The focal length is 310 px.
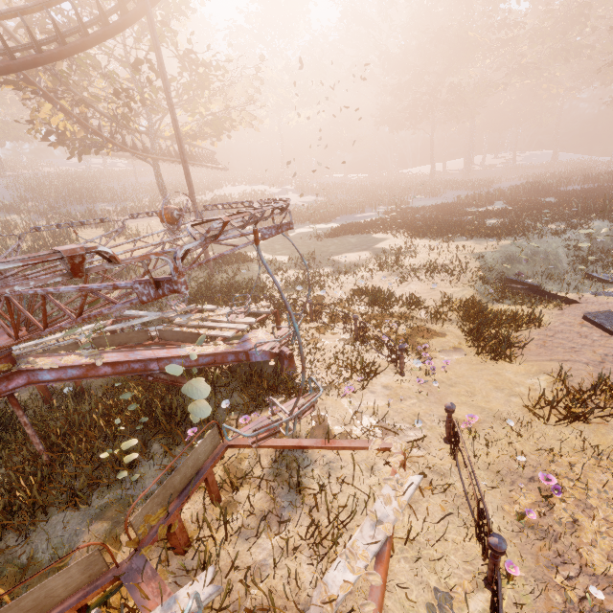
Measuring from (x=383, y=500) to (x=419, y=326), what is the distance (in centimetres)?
622

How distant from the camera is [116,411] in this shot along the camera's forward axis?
647cm

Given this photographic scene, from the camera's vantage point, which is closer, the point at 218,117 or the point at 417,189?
the point at 218,117

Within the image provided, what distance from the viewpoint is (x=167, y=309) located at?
1171 cm

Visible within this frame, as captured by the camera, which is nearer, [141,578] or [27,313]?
[141,578]

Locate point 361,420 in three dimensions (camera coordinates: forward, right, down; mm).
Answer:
(5496, 988, 2035)

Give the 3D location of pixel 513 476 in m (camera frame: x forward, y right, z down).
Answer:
(4.37, 2.96, 2.42)

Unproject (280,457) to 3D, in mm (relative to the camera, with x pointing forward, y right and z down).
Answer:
(5227, -449, 2572)

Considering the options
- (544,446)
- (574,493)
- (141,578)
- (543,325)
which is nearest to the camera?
(141,578)

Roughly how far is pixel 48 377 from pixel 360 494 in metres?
5.33

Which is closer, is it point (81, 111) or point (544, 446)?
point (544, 446)

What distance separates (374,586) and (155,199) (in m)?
42.8

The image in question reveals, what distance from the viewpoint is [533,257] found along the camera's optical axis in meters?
12.9

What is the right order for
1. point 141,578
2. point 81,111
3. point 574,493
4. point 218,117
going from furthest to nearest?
point 218,117
point 81,111
point 574,493
point 141,578

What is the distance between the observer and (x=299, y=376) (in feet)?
23.9

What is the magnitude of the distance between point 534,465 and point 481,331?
3962 millimetres

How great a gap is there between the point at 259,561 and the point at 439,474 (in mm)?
2748

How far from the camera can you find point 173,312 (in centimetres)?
1001

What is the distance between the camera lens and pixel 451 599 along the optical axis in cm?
318

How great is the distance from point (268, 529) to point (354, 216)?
29.9 metres

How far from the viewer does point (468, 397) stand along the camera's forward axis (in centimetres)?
600

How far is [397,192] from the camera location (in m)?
43.1

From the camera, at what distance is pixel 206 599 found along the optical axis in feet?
9.36
